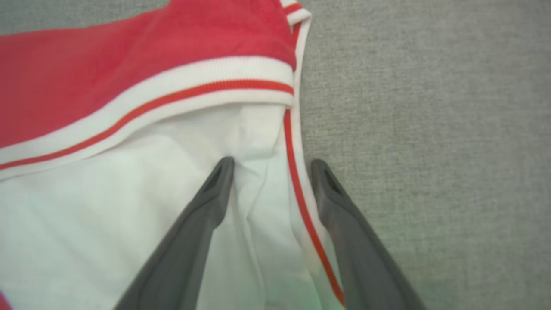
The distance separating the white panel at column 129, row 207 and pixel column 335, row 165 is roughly 0.100 meters.
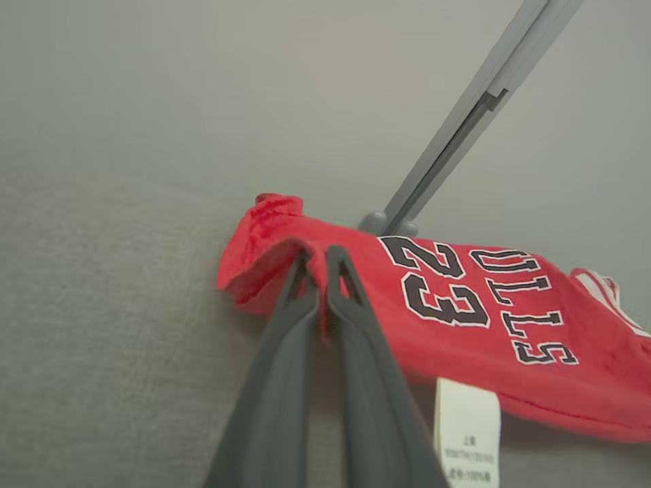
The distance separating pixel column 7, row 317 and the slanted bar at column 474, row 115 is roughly 0.542 meters.
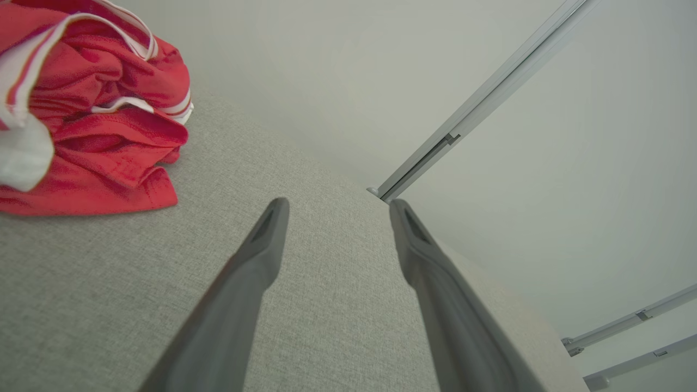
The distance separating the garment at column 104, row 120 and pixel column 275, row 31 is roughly 0.513 meters.
